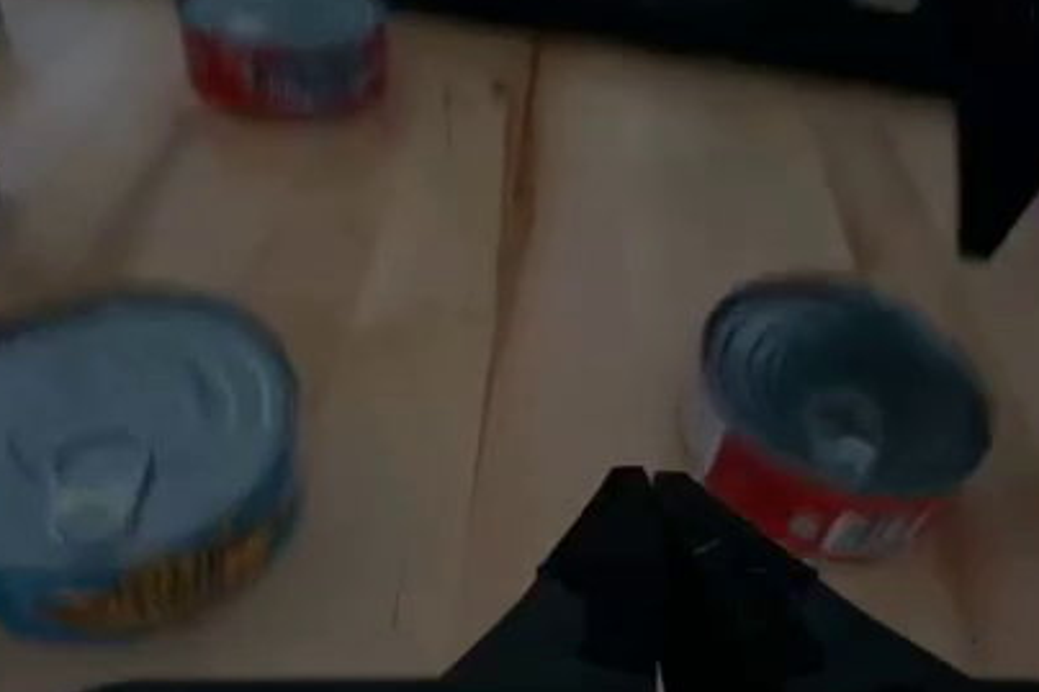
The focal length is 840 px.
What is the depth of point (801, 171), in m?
0.382
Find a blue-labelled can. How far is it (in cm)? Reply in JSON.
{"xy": [99, 487], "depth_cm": 18.1}
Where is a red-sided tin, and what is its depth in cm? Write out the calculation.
Location: (834, 410)
Endpoints: (708, 321), (942, 502)
Span in pixels = sqrt((942 - 708)^2 + (502 - 321)^2) = 296 px
Actual span ≈ 7.8 cm
Distance = focal length * actual span / span in pixels = 840 * 7.8 / 296 = 22.1 cm
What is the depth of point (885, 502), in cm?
21.2
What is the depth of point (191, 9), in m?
0.331
